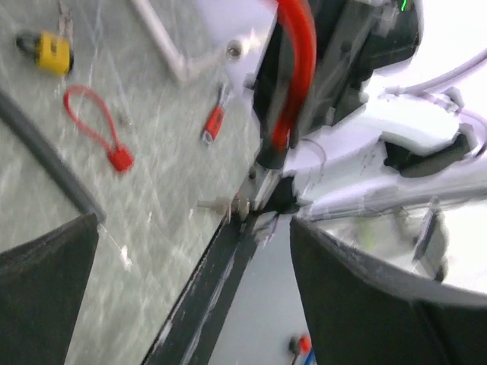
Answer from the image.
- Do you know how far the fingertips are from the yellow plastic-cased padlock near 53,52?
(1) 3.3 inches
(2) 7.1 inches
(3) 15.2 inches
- 3
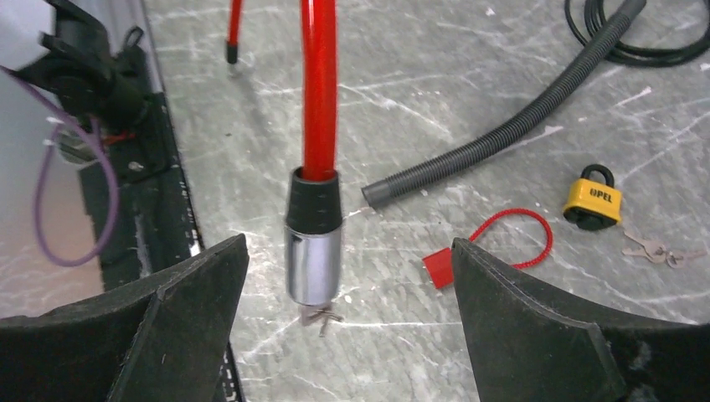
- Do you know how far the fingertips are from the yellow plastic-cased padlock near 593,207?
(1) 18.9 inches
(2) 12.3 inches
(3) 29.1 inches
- 2
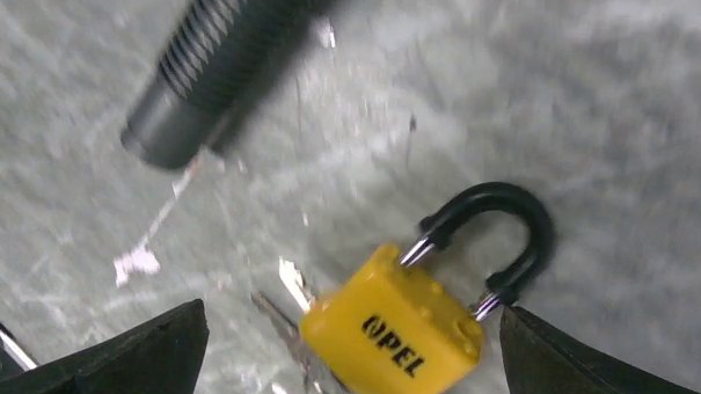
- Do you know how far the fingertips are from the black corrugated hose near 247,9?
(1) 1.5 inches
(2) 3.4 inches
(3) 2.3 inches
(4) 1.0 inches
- 2
